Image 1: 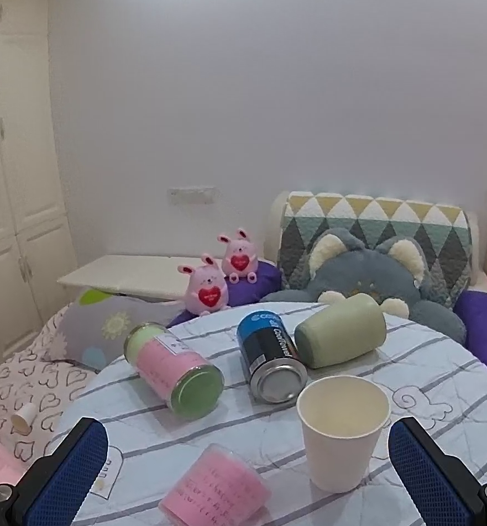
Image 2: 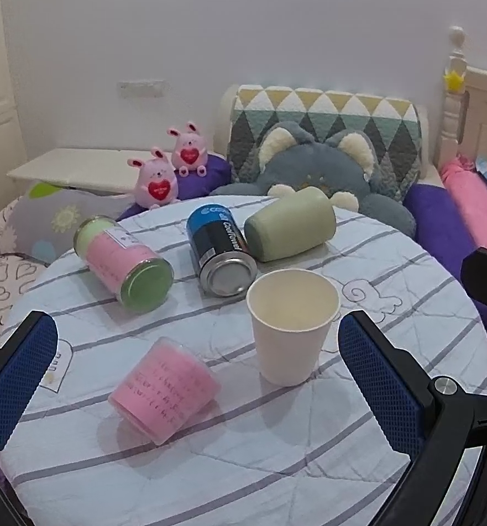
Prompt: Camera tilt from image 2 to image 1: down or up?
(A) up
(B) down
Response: (A)

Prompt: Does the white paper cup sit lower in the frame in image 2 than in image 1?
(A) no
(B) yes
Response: (A)

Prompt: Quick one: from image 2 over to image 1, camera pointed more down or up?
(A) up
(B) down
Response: (A)

